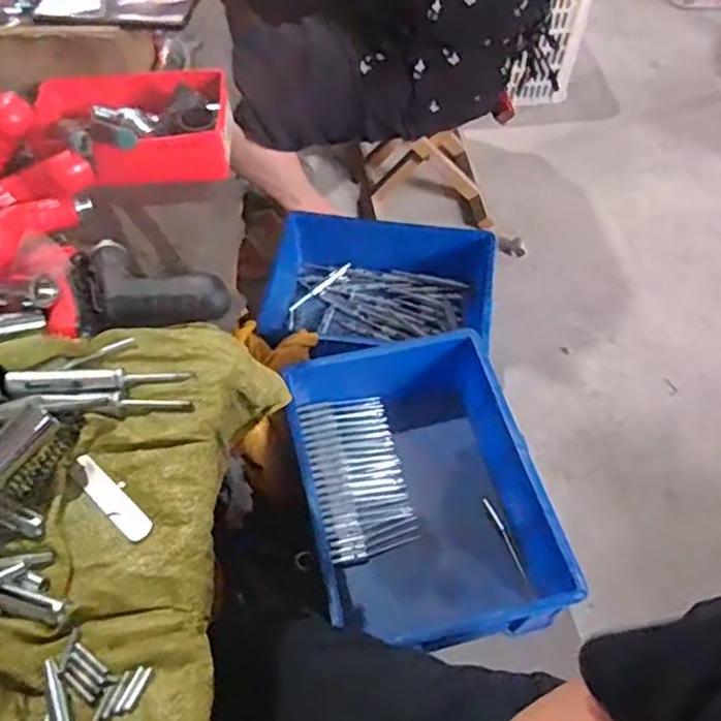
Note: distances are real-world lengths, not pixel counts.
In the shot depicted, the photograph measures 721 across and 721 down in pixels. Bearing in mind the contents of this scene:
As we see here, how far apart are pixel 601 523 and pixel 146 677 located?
2.784 ft

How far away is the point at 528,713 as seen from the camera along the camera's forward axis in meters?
0.421

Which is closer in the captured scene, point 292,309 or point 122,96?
point 122,96

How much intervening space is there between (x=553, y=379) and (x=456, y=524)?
1.353 ft

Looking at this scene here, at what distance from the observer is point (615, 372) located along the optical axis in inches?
48.86

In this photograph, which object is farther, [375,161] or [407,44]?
[375,161]

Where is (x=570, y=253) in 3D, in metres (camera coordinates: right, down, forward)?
(0.442, -0.225, 1.391)

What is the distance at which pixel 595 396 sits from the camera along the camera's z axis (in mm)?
1213

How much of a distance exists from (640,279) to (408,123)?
1.986 ft

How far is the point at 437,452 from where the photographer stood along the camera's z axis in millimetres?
982

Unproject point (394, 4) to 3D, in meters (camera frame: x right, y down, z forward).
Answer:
(0.050, -0.532, 0.989)

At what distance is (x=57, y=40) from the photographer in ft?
2.226

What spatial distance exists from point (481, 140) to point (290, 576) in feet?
3.725

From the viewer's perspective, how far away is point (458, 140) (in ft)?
5.039

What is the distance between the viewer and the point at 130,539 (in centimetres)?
47.5

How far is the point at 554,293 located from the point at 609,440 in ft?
1.067

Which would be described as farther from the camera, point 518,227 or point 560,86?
point 560,86

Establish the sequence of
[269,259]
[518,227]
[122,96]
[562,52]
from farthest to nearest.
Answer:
[562,52]
[518,227]
[269,259]
[122,96]

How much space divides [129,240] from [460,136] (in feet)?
3.641

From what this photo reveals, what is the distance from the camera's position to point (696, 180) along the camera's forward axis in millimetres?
1549

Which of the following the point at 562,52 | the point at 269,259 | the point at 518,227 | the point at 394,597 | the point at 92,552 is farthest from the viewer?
the point at 562,52

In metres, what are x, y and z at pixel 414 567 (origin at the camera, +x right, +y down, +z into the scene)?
(0.075, 0.286, 0.914)

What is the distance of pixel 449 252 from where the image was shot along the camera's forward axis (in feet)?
4.256
